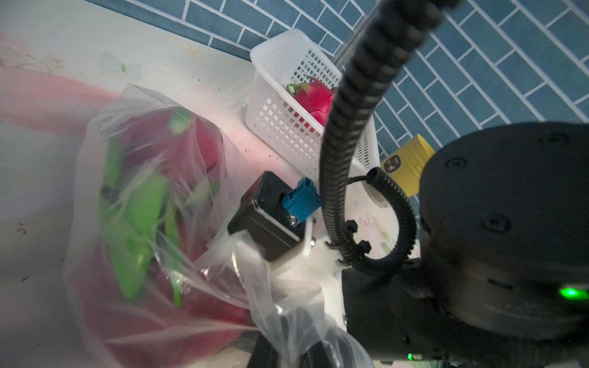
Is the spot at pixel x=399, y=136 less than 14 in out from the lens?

Nope.

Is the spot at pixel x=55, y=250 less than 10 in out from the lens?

Yep.

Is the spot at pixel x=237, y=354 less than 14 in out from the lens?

Yep.

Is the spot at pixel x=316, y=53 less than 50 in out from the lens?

Yep.

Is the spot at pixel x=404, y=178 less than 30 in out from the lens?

Yep.

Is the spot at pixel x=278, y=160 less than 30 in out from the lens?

Yep.

